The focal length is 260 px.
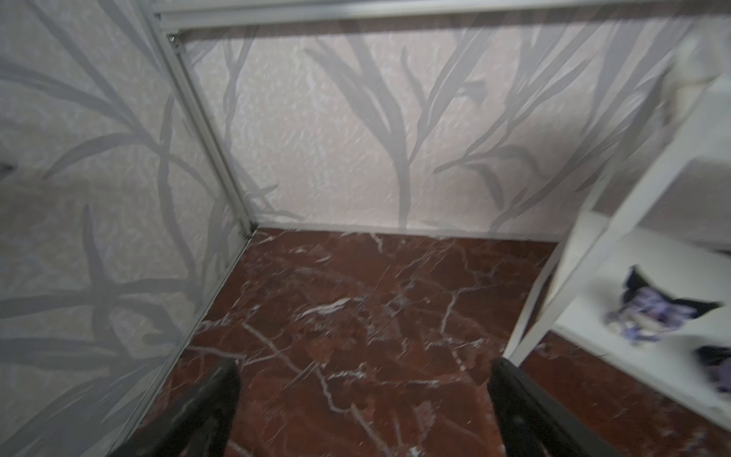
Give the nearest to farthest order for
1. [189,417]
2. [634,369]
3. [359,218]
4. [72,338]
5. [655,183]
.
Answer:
[189,417], [655,183], [634,369], [72,338], [359,218]

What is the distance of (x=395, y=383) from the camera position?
1.199 ft

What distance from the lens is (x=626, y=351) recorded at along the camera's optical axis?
220 mm

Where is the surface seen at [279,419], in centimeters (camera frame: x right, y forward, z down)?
(-11.3, 34.3, 24.0)

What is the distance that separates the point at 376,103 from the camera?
453 millimetres

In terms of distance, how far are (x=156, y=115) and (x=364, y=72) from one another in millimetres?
349

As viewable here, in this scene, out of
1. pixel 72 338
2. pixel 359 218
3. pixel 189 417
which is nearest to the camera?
pixel 189 417

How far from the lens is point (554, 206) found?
53.3 cm

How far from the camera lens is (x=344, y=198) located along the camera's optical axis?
1.930 feet

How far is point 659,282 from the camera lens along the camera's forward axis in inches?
10.45

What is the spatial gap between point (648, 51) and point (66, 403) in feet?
2.945

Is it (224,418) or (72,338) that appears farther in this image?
(72,338)

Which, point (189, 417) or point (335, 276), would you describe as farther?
point (335, 276)

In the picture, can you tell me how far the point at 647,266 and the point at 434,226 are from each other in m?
0.353

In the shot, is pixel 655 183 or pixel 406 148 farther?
pixel 406 148

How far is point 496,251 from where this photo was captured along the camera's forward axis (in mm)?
526

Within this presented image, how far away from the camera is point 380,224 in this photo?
0.618 meters

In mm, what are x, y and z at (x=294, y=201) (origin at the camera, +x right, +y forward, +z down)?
(-168, 612, -58)

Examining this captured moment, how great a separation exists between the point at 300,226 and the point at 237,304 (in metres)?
0.216

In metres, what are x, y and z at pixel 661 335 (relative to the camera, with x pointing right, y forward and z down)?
(0.241, 0.208, 0.082)

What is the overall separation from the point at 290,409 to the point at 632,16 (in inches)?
26.66

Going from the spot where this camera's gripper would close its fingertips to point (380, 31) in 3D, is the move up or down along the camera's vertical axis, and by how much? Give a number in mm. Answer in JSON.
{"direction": "up", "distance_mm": 328}

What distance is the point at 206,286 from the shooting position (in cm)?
54.4

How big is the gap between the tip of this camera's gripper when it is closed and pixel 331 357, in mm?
336

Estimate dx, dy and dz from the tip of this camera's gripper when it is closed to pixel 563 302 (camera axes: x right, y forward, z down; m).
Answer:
(0.173, 0.127, 0.010)

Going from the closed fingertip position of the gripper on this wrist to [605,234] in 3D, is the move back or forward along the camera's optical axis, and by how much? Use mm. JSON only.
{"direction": "forward", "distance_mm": 84}

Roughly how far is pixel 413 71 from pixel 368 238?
0.314 m
